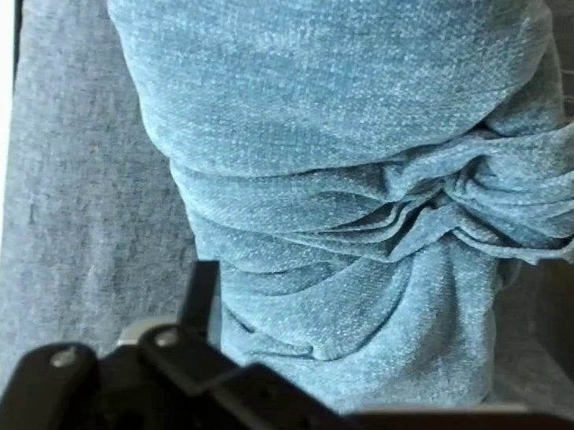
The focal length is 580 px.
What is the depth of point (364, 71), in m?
0.309
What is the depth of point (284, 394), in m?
0.091
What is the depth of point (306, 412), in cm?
8.7
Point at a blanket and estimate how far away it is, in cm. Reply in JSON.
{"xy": [343, 72], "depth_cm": 31.5}
